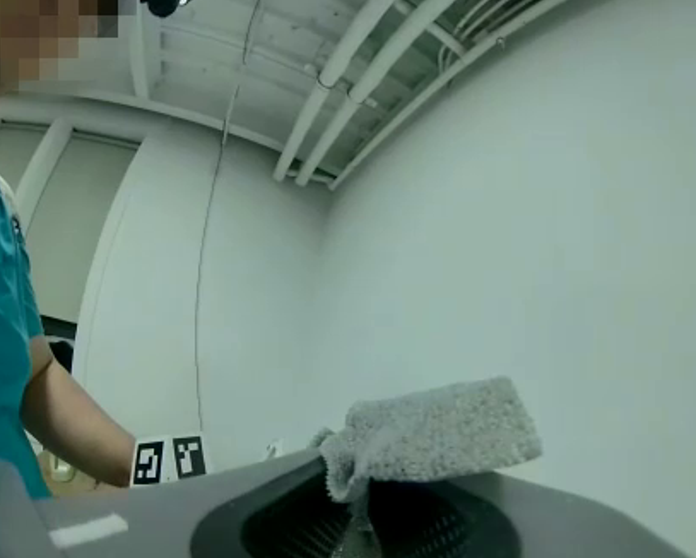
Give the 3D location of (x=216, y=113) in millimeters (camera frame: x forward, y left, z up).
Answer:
(1727, 993, 1259)

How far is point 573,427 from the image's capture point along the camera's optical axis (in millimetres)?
353

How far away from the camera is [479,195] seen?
0.786 m

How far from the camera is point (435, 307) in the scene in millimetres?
829

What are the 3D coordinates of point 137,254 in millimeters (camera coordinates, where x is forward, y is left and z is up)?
(1501, 1405, 206)

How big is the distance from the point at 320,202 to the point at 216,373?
1.540 meters

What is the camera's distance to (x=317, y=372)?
151.2 centimetres

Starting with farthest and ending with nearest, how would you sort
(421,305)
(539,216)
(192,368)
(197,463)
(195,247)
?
(195,247) > (192,368) > (421,305) > (539,216) > (197,463)

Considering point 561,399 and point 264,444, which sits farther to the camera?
point 264,444

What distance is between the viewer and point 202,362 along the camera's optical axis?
5.037ft

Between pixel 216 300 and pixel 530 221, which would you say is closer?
pixel 530 221

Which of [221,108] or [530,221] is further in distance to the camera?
[221,108]

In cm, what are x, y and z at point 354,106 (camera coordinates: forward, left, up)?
(131.4, -2.3, 94.5)

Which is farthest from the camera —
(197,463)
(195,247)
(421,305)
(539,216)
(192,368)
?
(195,247)

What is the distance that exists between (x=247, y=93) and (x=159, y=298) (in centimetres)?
154.7

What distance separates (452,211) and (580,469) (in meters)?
0.855

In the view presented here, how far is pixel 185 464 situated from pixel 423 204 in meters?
1.102

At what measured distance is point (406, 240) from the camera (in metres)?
1.093

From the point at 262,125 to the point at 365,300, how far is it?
5.410ft

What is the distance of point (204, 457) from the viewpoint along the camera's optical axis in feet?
0.871

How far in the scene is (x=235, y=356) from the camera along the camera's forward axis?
5.340 feet

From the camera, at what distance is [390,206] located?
129.2 cm

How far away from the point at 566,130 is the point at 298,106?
1794 mm
